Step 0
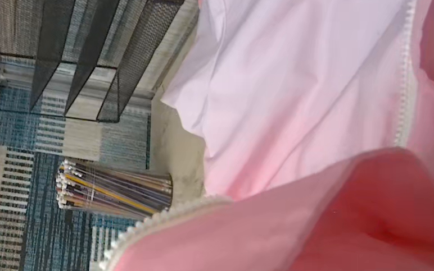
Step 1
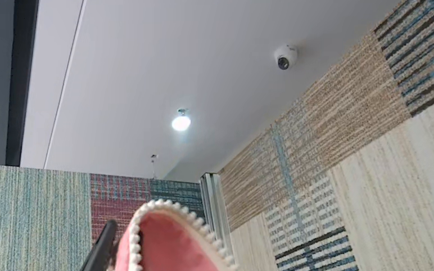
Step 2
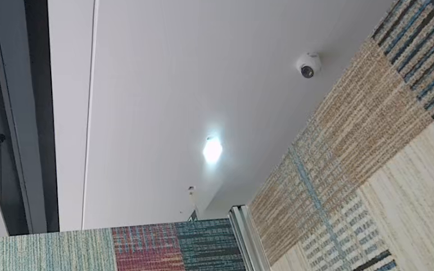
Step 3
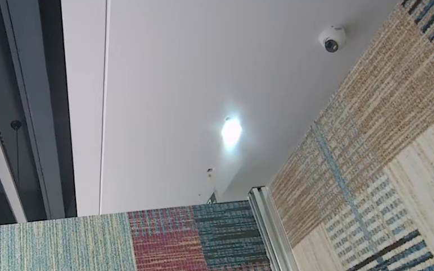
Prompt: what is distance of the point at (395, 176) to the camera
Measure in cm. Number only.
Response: 58.9

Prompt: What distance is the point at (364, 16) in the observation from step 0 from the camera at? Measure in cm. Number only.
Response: 31.8

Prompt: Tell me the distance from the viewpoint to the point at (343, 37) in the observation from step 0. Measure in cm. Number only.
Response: 33.2

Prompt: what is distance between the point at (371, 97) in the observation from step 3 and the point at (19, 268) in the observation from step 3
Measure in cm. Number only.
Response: 64.0

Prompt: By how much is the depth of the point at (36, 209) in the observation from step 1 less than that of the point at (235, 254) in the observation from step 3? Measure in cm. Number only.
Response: 11.4

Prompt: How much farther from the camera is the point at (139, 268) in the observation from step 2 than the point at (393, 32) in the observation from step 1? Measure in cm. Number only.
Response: 15.6

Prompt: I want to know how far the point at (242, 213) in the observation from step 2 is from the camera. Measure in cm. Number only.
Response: 88.9

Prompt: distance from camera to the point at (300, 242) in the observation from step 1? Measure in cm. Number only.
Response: 70.0

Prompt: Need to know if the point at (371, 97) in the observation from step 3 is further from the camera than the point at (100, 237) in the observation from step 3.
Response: no

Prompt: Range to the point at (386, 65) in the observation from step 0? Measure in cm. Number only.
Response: 28.9

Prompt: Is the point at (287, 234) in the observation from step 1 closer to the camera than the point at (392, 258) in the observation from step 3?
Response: no

